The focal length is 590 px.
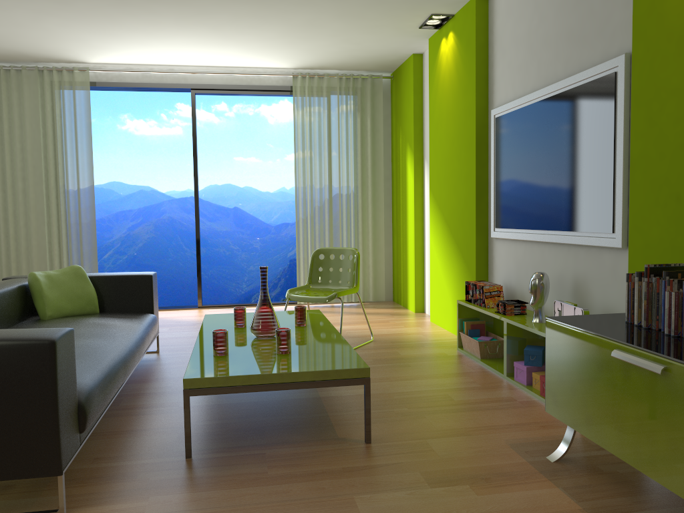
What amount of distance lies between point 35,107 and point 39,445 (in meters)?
5.09

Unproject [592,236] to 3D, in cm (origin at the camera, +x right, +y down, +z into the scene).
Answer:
(133, -11, 315)

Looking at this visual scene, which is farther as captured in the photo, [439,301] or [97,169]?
[97,169]

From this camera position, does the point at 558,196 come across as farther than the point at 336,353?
Yes

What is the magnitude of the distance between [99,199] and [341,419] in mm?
10309

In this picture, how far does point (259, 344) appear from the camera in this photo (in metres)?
3.15

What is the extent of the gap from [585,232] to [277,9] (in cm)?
293

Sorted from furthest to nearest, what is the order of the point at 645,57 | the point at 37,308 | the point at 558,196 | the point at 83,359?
the point at 37,308 > the point at 558,196 > the point at 83,359 > the point at 645,57

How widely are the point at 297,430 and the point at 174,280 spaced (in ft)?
33.6

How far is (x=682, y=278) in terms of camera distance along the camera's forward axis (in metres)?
2.15

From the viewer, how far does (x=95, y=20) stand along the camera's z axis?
189 inches

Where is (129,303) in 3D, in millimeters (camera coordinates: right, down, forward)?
(-1530, 339, 4260)

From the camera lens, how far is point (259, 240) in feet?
42.1

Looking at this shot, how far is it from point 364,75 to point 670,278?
5084 mm

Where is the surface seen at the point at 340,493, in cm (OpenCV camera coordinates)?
(-1, 87, 218)

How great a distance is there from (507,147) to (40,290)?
326 cm

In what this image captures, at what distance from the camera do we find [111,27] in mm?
4987

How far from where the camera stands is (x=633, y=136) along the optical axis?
2.69 metres

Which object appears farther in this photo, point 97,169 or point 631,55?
point 97,169

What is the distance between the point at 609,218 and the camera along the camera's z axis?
2.99 meters

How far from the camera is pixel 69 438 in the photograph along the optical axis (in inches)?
84.3

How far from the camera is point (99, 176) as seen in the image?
11.8 m

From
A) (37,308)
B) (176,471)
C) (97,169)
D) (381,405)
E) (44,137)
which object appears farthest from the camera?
(97,169)
